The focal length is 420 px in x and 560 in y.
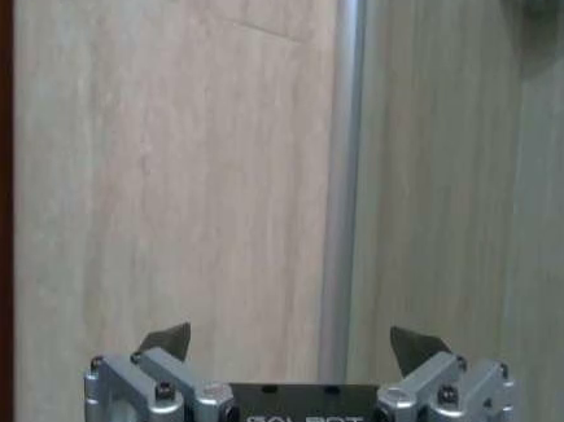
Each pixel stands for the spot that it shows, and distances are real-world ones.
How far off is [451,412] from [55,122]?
1.521ft

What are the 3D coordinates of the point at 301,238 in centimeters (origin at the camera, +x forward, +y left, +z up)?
(70.7, -3.3, -3.4)

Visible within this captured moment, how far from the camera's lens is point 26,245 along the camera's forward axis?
447mm

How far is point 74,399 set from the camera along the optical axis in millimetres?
491

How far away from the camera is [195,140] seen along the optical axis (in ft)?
1.86

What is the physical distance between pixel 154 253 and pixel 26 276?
0.481 feet

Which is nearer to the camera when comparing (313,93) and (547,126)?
(547,126)

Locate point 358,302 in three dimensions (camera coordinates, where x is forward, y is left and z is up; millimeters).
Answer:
(728, -132, -117)

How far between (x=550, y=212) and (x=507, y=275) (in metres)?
0.08

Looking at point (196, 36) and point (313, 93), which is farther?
point (313, 93)

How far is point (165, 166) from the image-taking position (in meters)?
0.54

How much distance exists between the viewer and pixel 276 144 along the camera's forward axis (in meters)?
0.66

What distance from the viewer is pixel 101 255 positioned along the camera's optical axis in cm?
49.9

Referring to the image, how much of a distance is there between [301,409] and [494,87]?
0.54m

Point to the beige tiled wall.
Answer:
[174, 115]

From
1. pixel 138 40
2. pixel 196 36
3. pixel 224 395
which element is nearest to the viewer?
pixel 224 395

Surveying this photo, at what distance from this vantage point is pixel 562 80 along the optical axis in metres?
0.51

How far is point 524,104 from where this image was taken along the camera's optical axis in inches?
21.12
